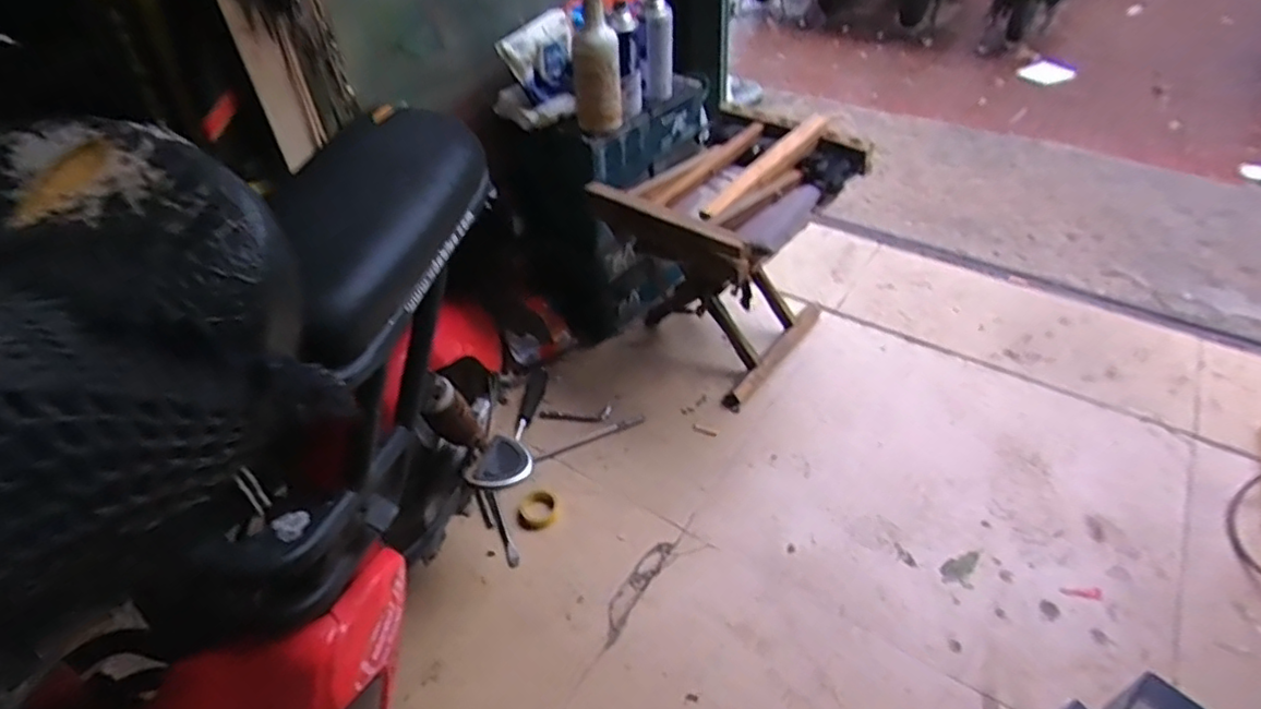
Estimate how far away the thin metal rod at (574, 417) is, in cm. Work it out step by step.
Edges: (538, 417), (612, 410)
True size ≈ 12.4 cm
Apparent size = √((612 − 538)² + (417 − 410)²) = 74 px
Focal length ≈ 660 px
Depth = focal length × true size ÷ apparent size = 660 × 12.4 ÷ 74 = 110.6 cm
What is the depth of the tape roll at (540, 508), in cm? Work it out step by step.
Edges: (516, 510), (558, 510)
True size ≈ 6.1 cm
Apparent size = 558 − 516 = 42 px
Depth = focal length × true size ÷ apparent size = 660 × 6.1 ÷ 42 = 95.9 cm
